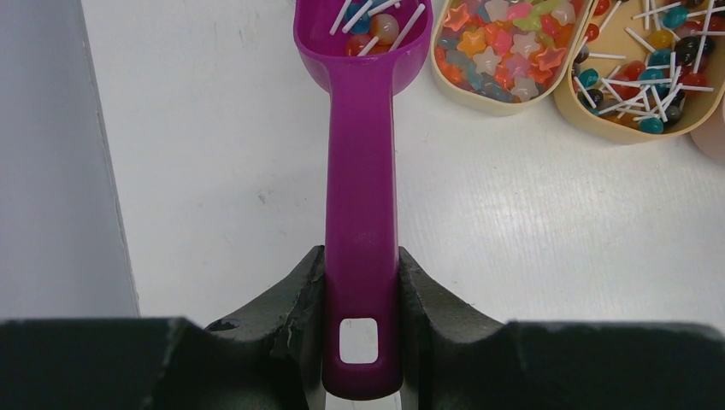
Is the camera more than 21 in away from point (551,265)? Nope
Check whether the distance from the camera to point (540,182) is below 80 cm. Yep
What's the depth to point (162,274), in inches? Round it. 15 in from the camera.
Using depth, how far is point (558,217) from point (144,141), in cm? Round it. It comes to 41 cm.
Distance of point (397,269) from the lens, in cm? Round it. Close to 11 cm.
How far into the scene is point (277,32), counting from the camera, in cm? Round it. Roughly 36 cm.
